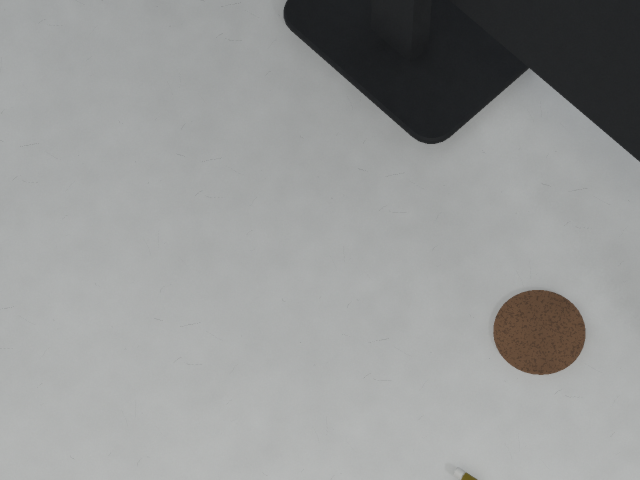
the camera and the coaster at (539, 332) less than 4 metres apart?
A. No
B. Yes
B

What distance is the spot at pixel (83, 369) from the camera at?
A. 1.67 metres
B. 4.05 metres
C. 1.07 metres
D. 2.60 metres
D

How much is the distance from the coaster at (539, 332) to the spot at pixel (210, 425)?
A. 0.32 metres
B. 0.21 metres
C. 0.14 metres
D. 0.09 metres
A

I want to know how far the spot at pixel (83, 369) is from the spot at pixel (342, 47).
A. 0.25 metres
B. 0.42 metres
B

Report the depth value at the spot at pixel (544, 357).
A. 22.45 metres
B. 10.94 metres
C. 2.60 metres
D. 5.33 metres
C

